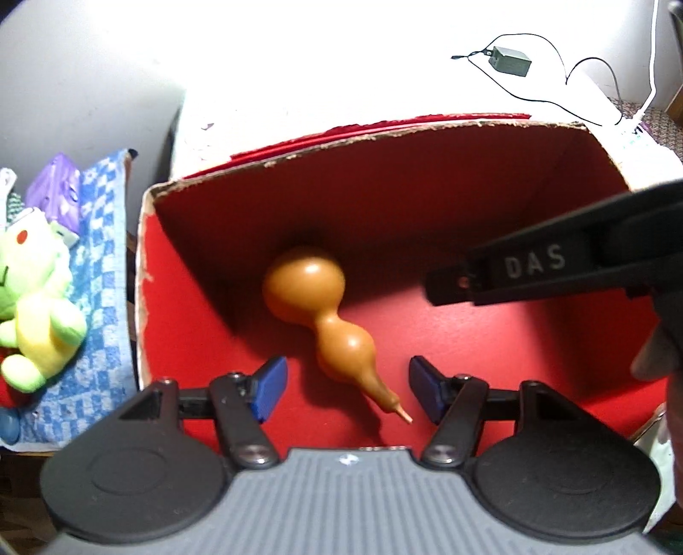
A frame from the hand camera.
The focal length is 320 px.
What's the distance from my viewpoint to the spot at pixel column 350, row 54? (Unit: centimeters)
44.0 centimeters
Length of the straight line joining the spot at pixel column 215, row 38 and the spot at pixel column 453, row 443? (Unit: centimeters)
54.7 centimeters
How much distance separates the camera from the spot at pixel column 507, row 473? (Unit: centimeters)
5.0 centimeters
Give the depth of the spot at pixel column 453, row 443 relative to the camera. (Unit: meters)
0.064 meters
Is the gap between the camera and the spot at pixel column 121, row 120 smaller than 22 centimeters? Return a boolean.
false
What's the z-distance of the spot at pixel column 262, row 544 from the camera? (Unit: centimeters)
3.7 centimeters
